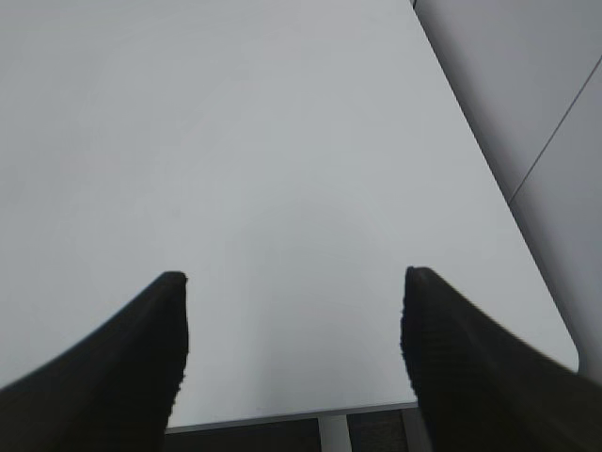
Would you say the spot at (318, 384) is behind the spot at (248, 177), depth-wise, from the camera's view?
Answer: No
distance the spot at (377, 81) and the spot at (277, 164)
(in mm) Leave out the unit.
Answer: 186
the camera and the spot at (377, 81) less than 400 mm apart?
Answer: No
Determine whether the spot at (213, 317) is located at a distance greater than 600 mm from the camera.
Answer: No
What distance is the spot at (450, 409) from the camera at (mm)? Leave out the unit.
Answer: 92
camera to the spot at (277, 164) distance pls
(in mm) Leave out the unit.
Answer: 477
